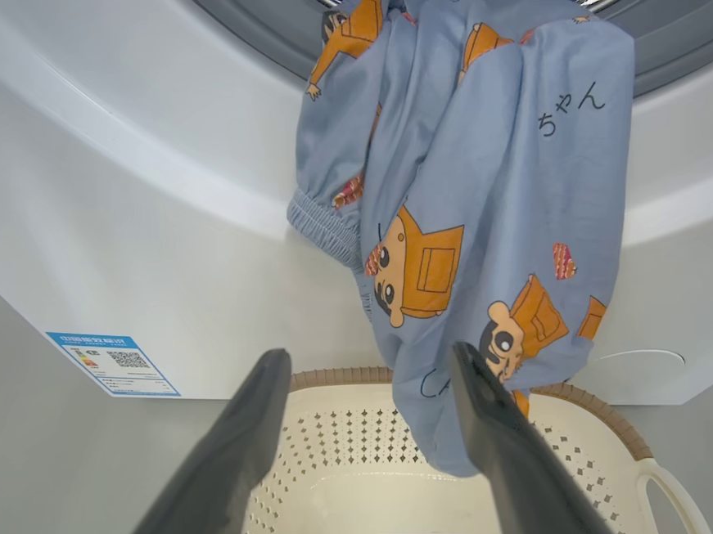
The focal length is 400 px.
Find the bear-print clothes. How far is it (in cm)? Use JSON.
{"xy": [480, 188], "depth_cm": 15.9}
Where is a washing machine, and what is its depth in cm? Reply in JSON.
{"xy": [103, 244], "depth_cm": 21.8}
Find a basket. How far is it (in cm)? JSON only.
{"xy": [349, 442], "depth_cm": 34.7}
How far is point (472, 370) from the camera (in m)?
0.088
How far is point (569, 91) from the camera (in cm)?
16.7
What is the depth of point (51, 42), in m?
0.157
